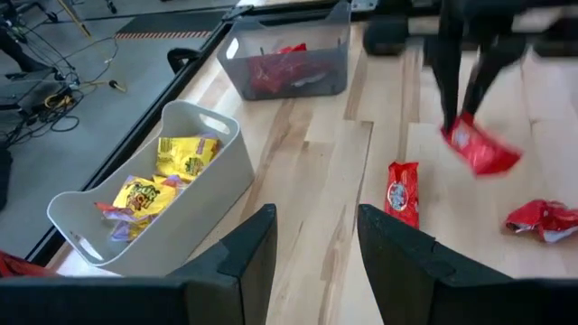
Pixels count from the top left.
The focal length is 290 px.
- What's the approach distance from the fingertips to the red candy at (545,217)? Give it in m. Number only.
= 0.123
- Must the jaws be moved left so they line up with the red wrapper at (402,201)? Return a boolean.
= false
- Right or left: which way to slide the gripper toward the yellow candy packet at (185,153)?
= left
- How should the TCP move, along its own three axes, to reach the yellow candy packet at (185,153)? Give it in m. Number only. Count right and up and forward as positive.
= -0.145, -0.057, 0.254
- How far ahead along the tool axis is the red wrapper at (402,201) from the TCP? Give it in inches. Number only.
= 6.6
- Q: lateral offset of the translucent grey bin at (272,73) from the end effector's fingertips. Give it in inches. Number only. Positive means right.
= -1.6
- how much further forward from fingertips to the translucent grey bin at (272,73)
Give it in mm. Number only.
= 354
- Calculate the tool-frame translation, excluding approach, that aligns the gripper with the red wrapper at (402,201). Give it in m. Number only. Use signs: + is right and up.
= 0.101, -0.080
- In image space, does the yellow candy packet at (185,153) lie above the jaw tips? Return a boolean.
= true
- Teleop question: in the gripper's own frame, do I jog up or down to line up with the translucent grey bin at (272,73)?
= up
